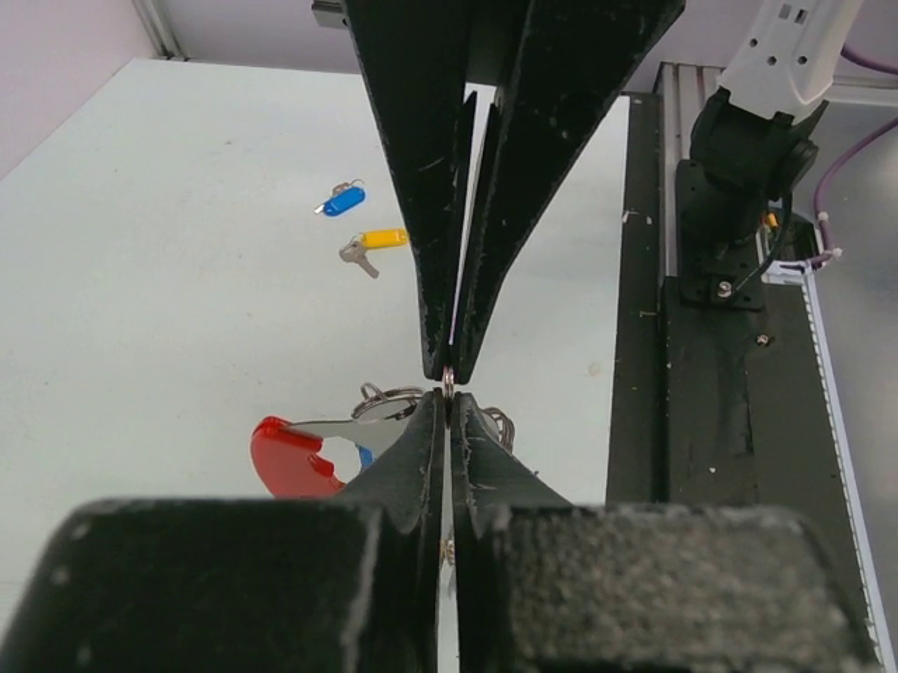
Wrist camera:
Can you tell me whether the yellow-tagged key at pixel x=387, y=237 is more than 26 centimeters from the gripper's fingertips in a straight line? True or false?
True.
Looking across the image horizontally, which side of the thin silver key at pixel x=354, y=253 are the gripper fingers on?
right
